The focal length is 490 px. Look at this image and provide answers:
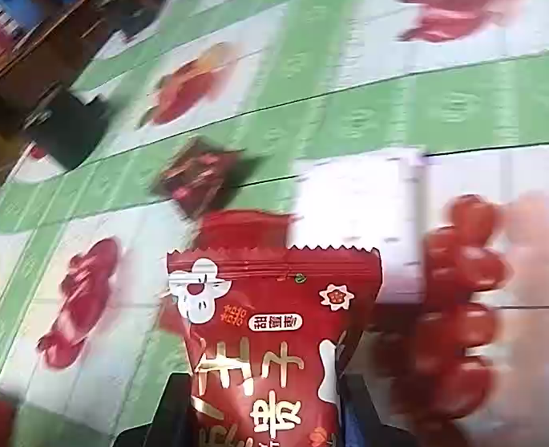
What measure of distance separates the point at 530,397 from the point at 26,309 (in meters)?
0.315

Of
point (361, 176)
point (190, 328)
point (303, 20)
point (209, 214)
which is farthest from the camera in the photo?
point (303, 20)

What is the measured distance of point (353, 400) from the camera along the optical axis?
4.07 inches

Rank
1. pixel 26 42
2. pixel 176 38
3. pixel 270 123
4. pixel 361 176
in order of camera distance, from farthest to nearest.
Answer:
1. pixel 26 42
2. pixel 176 38
3. pixel 270 123
4. pixel 361 176

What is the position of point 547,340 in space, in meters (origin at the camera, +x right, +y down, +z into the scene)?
(0.083, 0.034, 0.130)

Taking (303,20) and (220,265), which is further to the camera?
(303,20)

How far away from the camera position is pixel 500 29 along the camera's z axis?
0.723ft

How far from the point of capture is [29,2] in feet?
4.523

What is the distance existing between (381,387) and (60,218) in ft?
0.981

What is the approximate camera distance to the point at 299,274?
0.117 meters

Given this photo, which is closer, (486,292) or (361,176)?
(486,292)

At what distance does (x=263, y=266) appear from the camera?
119 mm

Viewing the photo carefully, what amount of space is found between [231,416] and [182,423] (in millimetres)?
12

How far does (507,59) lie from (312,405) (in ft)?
0.613

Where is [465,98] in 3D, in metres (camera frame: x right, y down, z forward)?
(0.086, -0.057, 0.206)

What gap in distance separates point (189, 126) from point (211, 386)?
0.246 m

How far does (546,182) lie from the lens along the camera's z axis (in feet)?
0.525

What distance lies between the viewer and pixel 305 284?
4.56 inches

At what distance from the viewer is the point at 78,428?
216 mm

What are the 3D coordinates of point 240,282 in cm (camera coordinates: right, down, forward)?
(-0.8, 1.4, 11.7)

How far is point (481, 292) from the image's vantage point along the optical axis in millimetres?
151

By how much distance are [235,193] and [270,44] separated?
139mm

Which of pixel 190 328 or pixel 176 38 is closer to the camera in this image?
pixel 190 328
